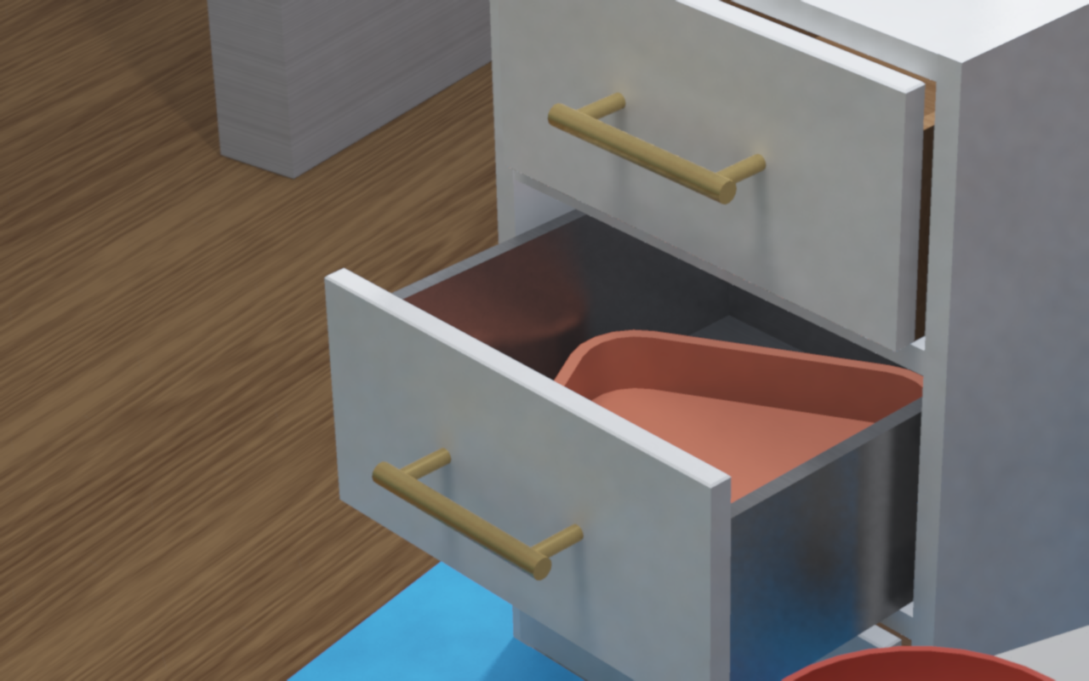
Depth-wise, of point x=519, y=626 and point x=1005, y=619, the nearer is point x=1005, y=619.
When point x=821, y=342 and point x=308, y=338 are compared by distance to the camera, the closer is point x=821, y=342.
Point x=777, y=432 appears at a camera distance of one hundred fifty-one centimetres.
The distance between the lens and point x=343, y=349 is one hundred forty-two centimetres.
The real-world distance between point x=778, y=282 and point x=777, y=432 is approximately eighteen centimetres.
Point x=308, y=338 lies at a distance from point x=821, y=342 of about one hundred sixty-seven centimetres.
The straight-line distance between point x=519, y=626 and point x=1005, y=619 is thirty-one centimetres.
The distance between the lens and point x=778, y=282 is one hundred thirty-four centimetres.
